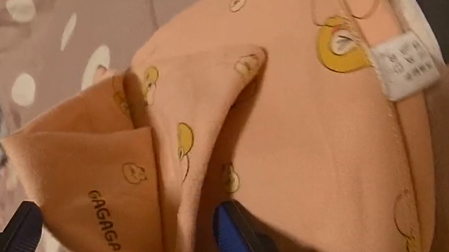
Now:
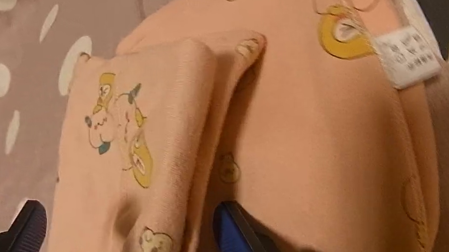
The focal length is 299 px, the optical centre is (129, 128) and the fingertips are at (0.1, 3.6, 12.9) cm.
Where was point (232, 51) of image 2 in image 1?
[232, 68]
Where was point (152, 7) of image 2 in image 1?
[163, 17]
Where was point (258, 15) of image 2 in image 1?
[259, 28]
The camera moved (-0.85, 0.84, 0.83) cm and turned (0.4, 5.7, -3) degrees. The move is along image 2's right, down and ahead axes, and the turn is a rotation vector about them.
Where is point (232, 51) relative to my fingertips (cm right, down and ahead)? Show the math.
Match in image 1: (232, 68)
Lens distortion: small
With the camera's turn undone = (232, 68) rotated by (-0.4, -5.7, 3) degrees = (202, 76)
Disparity in x = 202 - 232 = -30 px
Pixels from centre = 202 - 129 = 73 px
Depth = (focal length * move right - pixels from centre * move ahead) / disparity = (299 * (-0.85) - 73 * 0.83) / (-30) = (-254.15 - 60.59) / (-30) = -314.74 / (-30) = 10.5 cm
Right of the camera ≈ 3.9 cm
Down from the camera ≈ -2.9 cm
Offset = (right, down, depth) - fingertips = (3.9, -2.9, 10.5) - (0.1, 3.6, 12.9) = (3.8, -6.5, -2.4) cm
If I closed now, would that point be between the fingertips? no
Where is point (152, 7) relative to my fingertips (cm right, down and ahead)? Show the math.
Match in image 1: (163, 17)
Lens distortion: too large to triangulate
Depth ≈ 22.0 cm
Right of the camera ≈ 1.7 cm
Down from the camera ≈ -9.5 cm
Offset = (right, down, depth) - fingertips = (1.7, -9.5, 22.0) - (0.1, 3.6, 12.9) = (1.6, -13.1, 9.1) cm
If I closed now, would that point be between the fingertips? no
